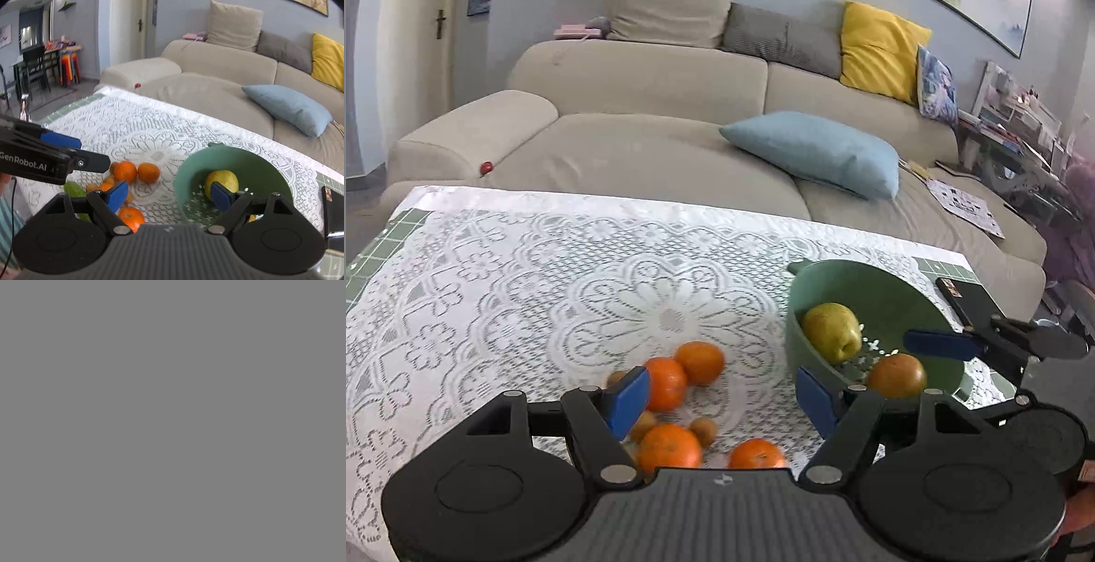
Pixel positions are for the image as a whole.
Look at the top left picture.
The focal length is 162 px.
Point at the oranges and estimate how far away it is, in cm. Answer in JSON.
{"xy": [126, 171], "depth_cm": 28.9}
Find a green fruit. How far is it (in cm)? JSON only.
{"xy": [75, 189], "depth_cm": 23.9}
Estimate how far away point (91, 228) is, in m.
0.05
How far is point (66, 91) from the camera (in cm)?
211.8
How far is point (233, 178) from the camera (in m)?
0.26
